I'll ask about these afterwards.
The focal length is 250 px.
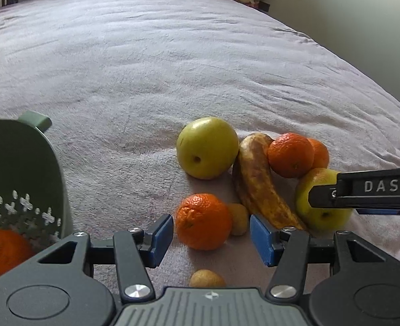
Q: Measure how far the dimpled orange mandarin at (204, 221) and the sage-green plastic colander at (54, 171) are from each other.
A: 11.2 cm
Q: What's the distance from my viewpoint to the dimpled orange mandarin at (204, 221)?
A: 18.0 cm
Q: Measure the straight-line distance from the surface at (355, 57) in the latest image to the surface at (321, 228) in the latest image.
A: 169.2 cm
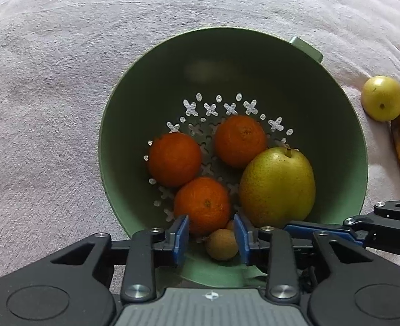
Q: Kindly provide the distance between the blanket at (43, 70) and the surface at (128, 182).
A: 20.9 cm
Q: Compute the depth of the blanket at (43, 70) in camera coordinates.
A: 25.3 cm
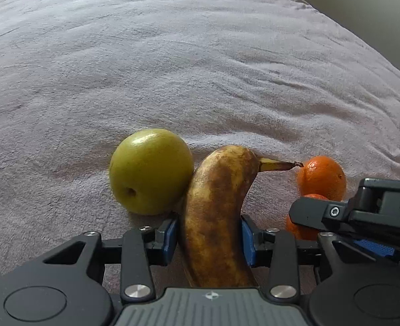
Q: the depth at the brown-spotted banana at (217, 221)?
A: 12.9 cm
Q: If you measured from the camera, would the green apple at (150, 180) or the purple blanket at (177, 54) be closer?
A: the green apple
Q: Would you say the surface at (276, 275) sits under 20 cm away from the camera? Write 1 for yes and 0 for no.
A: 1
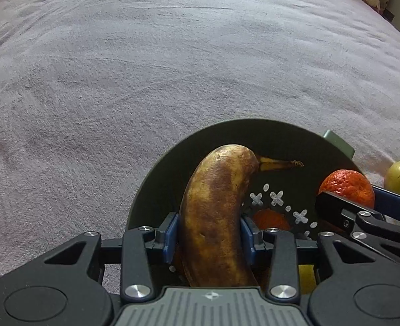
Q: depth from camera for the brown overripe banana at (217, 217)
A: 12.9 cm
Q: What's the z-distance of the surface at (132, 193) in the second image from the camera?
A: 17.7 cm
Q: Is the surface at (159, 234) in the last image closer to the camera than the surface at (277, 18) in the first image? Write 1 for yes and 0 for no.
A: 1
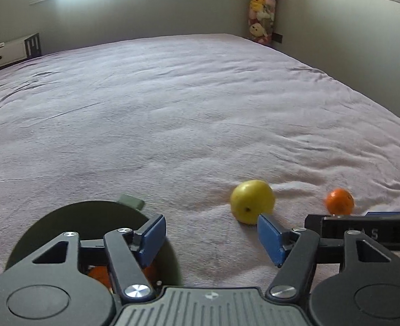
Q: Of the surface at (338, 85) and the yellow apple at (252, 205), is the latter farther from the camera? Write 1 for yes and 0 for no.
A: 0
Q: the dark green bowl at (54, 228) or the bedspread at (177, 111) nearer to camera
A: the dark green bowl
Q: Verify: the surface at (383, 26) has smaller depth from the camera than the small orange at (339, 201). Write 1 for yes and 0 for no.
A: 0
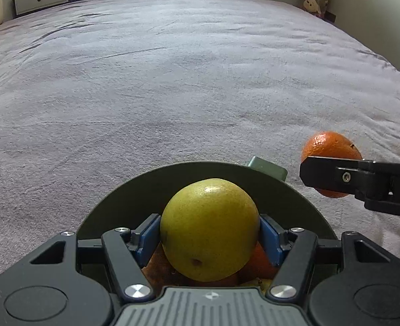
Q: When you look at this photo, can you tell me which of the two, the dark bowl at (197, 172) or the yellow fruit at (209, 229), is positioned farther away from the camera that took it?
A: the dark bowl
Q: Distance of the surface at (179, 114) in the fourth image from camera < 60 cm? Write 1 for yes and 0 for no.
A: 1
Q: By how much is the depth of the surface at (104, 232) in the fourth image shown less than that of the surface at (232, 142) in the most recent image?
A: 12.4 cm
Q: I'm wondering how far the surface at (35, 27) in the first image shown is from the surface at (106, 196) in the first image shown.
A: 73.1 cm
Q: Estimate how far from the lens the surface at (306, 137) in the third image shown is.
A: 25.4 cm
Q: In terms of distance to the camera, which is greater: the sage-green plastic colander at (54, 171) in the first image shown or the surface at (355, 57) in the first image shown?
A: the surface at (355, 57) in the first image shown
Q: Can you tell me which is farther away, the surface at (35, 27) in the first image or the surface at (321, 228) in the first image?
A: the surface at (35, 27) in the first image
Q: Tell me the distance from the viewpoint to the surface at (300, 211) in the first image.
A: 21.7 cm
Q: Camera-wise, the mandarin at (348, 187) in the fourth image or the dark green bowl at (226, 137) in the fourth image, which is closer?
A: the mandarin
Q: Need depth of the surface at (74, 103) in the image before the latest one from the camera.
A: 66.3 cm
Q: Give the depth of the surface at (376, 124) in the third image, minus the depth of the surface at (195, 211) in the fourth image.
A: 16.6 cm
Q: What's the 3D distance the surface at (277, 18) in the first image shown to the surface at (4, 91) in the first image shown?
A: 229.1 cm
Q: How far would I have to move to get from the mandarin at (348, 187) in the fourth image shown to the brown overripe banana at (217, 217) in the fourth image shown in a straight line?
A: 9.4 cm
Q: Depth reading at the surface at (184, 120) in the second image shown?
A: 24.6 cm
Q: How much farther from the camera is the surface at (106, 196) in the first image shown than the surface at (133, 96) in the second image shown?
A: 3.7 cm
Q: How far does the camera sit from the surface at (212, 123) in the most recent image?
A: 36.4 cm
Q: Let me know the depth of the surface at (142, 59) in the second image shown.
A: 17.4 cm
